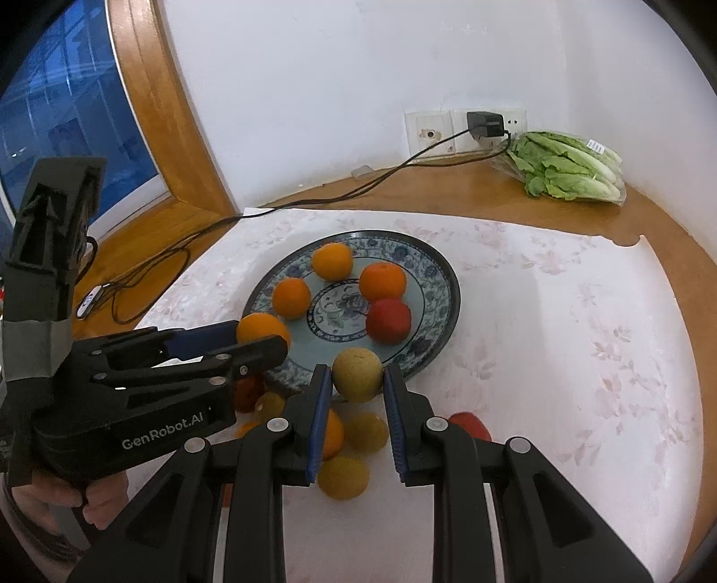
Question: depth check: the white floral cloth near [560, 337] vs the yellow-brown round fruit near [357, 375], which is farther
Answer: white floral cloth

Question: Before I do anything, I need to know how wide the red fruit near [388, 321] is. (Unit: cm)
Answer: 3.0

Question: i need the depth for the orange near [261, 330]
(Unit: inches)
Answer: 6.5

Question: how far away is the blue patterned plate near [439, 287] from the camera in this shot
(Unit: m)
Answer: 0.208

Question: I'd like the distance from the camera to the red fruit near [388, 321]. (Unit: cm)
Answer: 17.5

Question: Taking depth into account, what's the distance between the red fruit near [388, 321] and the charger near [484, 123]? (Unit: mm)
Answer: 383

